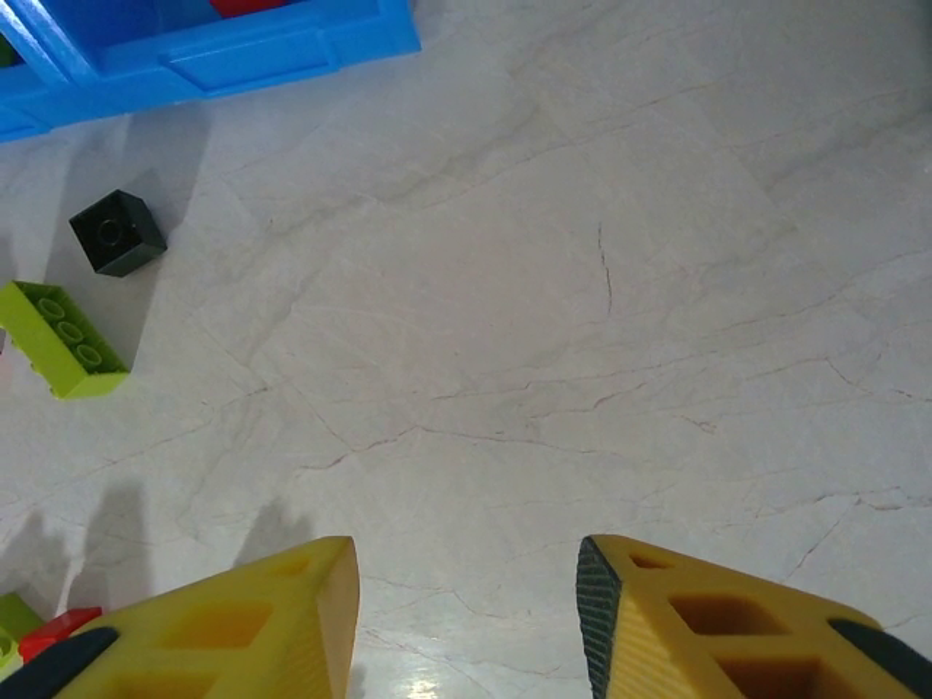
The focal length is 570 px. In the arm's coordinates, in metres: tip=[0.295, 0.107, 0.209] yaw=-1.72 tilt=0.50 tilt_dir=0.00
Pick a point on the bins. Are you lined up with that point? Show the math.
Bins: at (220, 51)
Spot straight below the gripper: (498, 436)
Offset right in the image ≈ -0.118 m
Offset up in the image ≈ 0.173 m
Image right, in the arm's axes = (cos(yaw), sin(yaw)) = (cos(-1.72), sin(-1.72)) = (-0.149, -0.989)
Image up, in the arm's axes = (-sin(yaw), cos(yaw)) = (0.989, -0.149)
Move = offset right · image right + offset up · image up = -0.118 · (-0.149, -0.989) + 0.173 · (0.989, -0.149) = (0.189, 0.091) m
Goal = tip + move = (0.295, 0.107) + (0.189, 0.091) = (0.484, 0.198) m
Length of the move = √(0.189² + 0.091²) = 0.210 m
Lined up (within 0.02 m)? 0.210 ≥ 0.02, so no
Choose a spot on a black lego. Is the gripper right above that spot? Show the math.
Black lego: at (117, 233)
Spot straight below the gripper: (498, 436)
Offset right in the image ≈ -0.191 m
Offset up in the image ≈ 0.104 m
Image right, in the arm's axes = (cos(yaw), sin(yaw)) = (cos(-1.72), sin(-1.72)) = (-0.149, -0.989)
Image up, in the arm's axes = (-sin(yaw), cos(yaw)) = (0.989, -0.149)
Move = offset right · image right + offset up · image up = -0.191 · (-0.149, -0.989) + 0.104 · (0.989, -0.149) = (0.131, 0.173) m
Goal = tip + move = (0.295, 0.107) + (0.131, 0.173) = (0.426, 0.280) m
Length of the move = √(0.131² + 0.173²) = 0.217 m
Lined up (within 0.02 m)? 0.217 ≥ 0.02, so no
